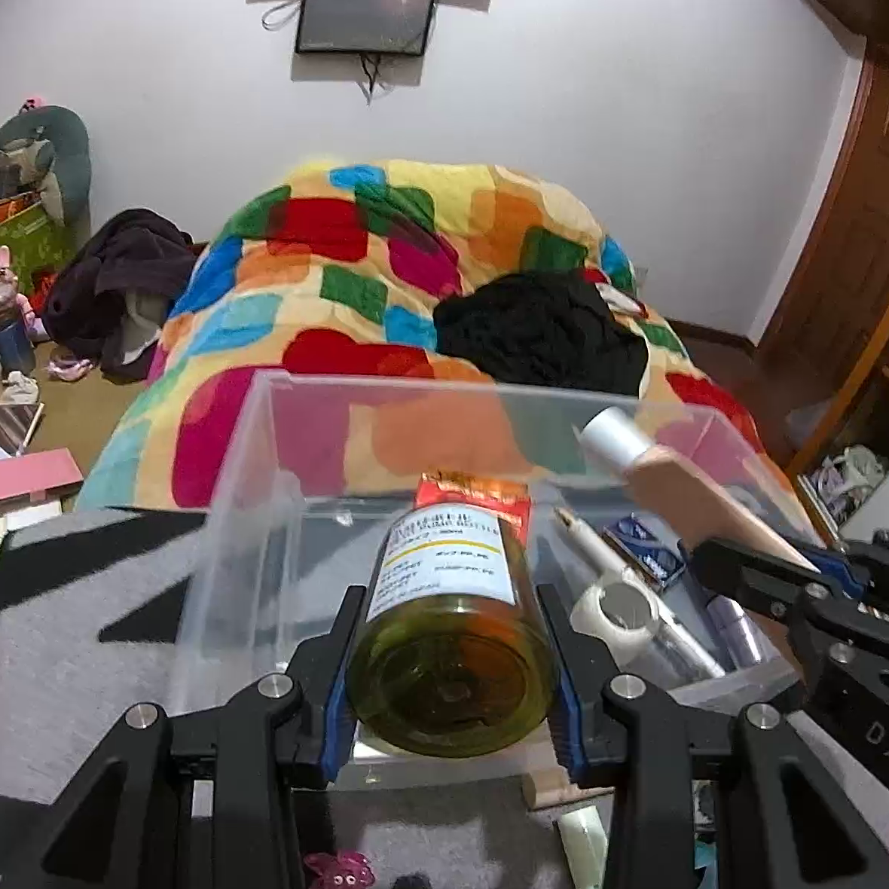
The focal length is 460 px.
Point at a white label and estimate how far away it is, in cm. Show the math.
Position in the image: (447, 548)
Edge pixels: (382, 564), (503, 551)
Apparent span = sqrt((503 - 382)**2 + (564 - 551)**2) = 122 px
Real span ~ 2.6 cm
Depth = focal length * real span / apparent span = 460 * 2.6 / 122 = 9.8 cm
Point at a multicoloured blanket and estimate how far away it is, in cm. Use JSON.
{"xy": [330, 276], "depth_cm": 58.1}
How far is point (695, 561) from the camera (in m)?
0.140
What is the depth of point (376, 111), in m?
1.140
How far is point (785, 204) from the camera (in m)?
1.490
